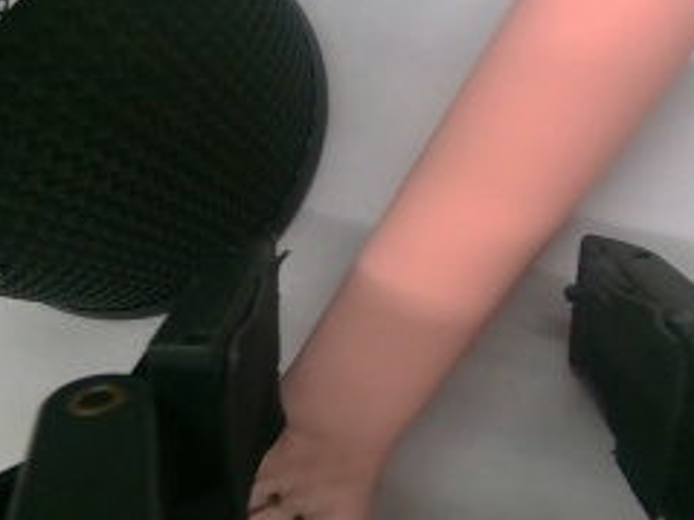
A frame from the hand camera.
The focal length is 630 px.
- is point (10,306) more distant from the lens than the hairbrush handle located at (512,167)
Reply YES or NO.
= YES.
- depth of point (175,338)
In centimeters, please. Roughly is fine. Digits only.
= 7
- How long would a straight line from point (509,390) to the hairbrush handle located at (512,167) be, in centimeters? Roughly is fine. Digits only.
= 4
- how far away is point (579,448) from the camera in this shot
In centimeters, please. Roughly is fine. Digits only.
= 10
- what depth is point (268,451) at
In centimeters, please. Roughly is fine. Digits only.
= 9
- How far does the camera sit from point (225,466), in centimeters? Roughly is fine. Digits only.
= 7
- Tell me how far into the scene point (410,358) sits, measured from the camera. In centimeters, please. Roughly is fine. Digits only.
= 9
